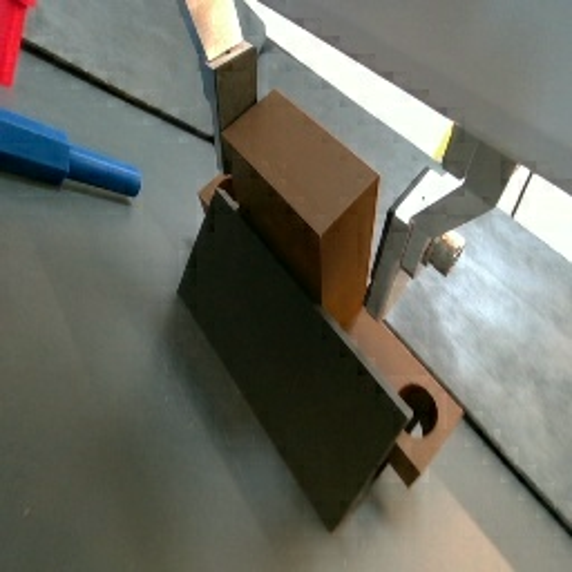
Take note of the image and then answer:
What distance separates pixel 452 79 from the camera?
0.206 feet

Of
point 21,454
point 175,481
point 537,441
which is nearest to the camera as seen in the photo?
point 21,454

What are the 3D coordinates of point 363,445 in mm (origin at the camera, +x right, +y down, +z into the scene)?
(31, 44, 130)

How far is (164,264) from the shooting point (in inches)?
7.98

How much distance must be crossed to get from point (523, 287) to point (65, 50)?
50.0 cm

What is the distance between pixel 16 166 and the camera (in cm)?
17.4

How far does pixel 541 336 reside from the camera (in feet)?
1.117

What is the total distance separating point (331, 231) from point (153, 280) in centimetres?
10.7

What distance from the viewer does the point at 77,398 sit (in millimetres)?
113

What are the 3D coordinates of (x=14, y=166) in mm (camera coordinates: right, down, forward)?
(-133, -46, 174)

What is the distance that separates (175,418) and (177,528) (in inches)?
1.32

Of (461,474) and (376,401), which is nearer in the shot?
(376,401)

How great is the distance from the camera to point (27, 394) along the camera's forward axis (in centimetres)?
10.5

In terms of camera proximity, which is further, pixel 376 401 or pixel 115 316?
pixel 115 316

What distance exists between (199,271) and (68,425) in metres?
0.088

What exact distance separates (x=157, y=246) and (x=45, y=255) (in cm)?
6.9

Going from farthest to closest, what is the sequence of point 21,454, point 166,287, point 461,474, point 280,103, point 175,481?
point 461,474, point 166,287, point 280,103, point 175,481, point 21,454

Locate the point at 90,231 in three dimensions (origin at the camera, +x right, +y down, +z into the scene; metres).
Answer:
(-0.100, -0.023, 0.184)

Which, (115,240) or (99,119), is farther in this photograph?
(99,119)

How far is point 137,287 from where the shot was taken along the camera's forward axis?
173 mm

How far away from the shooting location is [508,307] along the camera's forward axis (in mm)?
357

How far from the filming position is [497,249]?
1.276 feet

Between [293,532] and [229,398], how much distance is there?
5.1cm
